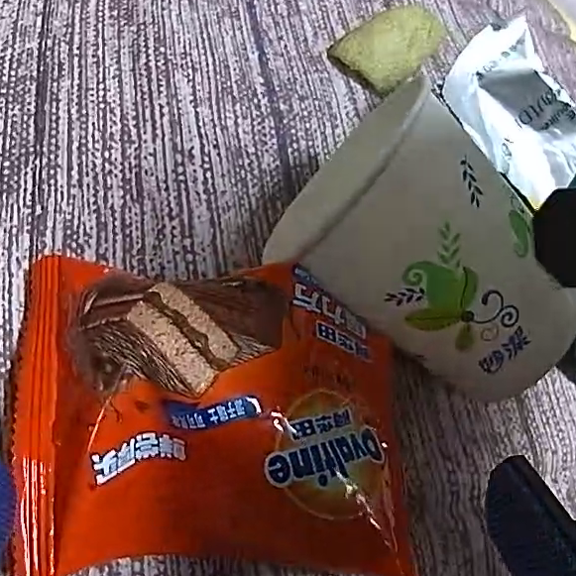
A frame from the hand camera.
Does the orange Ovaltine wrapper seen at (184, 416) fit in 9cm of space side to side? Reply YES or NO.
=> YES
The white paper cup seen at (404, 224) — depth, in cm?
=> That's 14.6cm.
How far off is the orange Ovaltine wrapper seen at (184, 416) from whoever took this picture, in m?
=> Close to 0.131m.
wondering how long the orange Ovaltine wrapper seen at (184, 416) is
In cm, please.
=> I'd put the orange Ovaltine wrapper seen at (184, 416) at 9.4cm.
